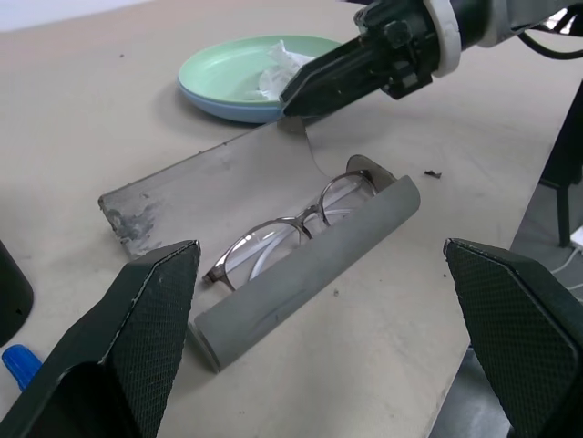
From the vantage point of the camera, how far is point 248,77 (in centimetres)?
37.9

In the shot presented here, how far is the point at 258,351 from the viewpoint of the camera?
6.41 inches

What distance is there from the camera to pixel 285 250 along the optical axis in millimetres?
205

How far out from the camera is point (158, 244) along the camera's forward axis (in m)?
0.20

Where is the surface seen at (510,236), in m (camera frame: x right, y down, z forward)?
(0.135, 0.010, 0.217)

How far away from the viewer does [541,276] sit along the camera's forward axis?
0.234 feet

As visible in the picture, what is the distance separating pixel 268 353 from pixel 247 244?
0.07 metres

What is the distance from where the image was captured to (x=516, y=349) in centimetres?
7.0

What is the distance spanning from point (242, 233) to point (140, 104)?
220 millimetres

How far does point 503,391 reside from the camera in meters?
0.07

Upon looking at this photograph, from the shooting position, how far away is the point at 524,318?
6.8cm

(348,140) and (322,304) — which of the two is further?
(348,140)

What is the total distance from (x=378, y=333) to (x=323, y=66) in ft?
0.54

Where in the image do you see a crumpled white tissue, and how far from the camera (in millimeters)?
(278, 68), 314 millimeters

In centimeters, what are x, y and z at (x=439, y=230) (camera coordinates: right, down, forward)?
(9.2, 0.6, 22.0)

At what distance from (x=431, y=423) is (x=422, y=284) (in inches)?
2.75

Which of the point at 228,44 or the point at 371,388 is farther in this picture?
the point at 228,44

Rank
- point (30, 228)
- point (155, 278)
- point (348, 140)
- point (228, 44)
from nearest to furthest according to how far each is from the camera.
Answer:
point (155, 278), point (30, 228), point (348, 140), point (228, 44)
